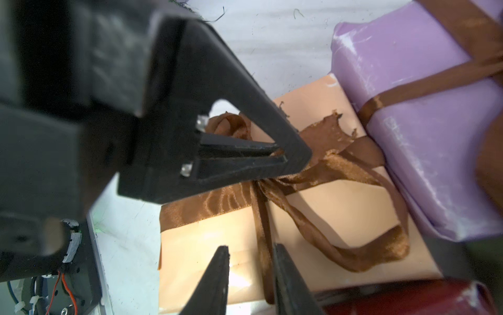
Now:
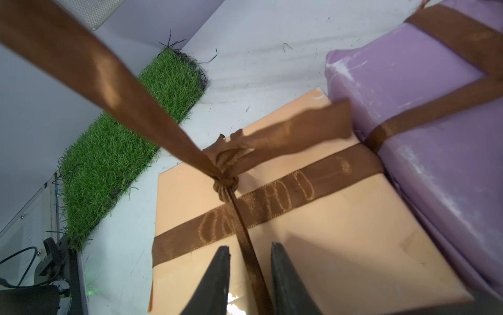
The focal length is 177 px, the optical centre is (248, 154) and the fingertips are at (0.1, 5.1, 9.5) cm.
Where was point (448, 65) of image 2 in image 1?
[441, 47]
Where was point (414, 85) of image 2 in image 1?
[409, 64]
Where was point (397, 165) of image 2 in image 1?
[381, 134]
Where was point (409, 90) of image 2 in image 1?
[404, 68]
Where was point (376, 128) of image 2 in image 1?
[369, 100]
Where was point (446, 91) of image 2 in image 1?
[435, 72]
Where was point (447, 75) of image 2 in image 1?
[438, 57]
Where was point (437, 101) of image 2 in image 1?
[425, 80]
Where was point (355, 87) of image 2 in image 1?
[356, 61]
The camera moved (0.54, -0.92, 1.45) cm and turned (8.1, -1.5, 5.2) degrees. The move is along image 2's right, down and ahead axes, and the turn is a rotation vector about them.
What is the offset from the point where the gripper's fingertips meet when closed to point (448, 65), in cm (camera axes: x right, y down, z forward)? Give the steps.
In image 1: (441, 47)
Lens distortion: small, but non-square pixels can throw off triangulation
Depth by eye: about 9.3 cm
Right of the camera: about 10.6 cm
Down from the camera: about -4.4 cm
From the fingertips = (right, down, depth) - fingertips = (10.6, -4.4, 9.3) - (0.1, 5.1, 9.5) = (10.5, -9.5, -0.2) cm
Between the fingers? no
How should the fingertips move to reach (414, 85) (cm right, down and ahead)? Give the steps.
In image 1: (409, 64)
Lens distortion: small, but non-square pixels can throw off triangulation
Depth by eye: about 9.6 cm
Right of the camera: about 9.1 cm
Down from the camera: about -3.5 cm
From the fingertips = (right, down, depth) - fingertips = (9.1, -3.5, 9.6) - (0.1, 5.1, 9.5) = (9.0, -8.6, 0.1) cm
Between the fingers? no
